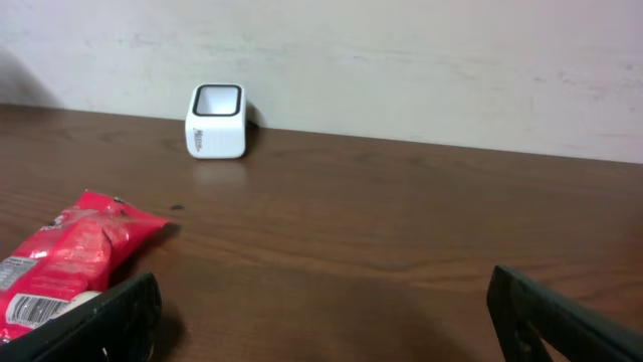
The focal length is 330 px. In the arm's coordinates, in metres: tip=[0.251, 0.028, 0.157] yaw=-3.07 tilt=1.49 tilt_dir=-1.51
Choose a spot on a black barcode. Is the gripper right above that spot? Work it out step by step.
Black barcode: at (32, 308)
Spot straight below the gripper: below the picture
Gap right in the picture ≈ -0.204 m
Gap up in the picture ≈ 0.093 m
Picture right, in the arm's axes = (cos(yaw), sin(yaw)) = (cos(-3.07), sin(-3.07)) = (-0.997, -0.072)
Picture up, in the arm's axes = (-sin(yaw), cos(yaw)) = (0.072, -0.997)
Move = gap right * picture right + gap up * picture up = -0.204 * (-0.997, -0.072) + 0.093 * (0.072, -0.997) = (0.210, -0.078) m
Goal = tip + move = (0.251, 0.028) + (0.210, -0.078) = (0.461, -0.050) m
Distance to move = sqrt(0.210^2 + (-0.078)^2) = 0.224 m
Lined up (within 0.02 m)? 0.224 >= 0.02, so no
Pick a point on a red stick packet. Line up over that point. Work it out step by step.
Red stick packet: at (61, 264)
Spot straight below the gripper: below the picture
Gap right in the picture ≈ -0.208 m
Gap up in the picture ≈ 0.131 m
Picture right, in the arm's axes = (cos(yaw), sin(yaw)) = (cos(-3.07), sin(-3.07)) = (-0.997, -0.072)
Picture up, in the arm's axes = (-sin(yaw), cos(yaw)) = (0.072, -0.997)
Move = gap right * picture right + gap up * picture up = -0.208 * (-0.997, -0.072) + 0.131 * (0.072, -0.997) = (0.217, -0.116) m
Goal = tip + move = (0.251, 0.028) + (0.217, -0.116) = (0.468, -0.088) m
Distance to move = sqrt(0.217^2 + (-0.116)^2) = 0.246 m
Lined up before the move (within 0.02 m)? 0.246 >= 0.02, so no
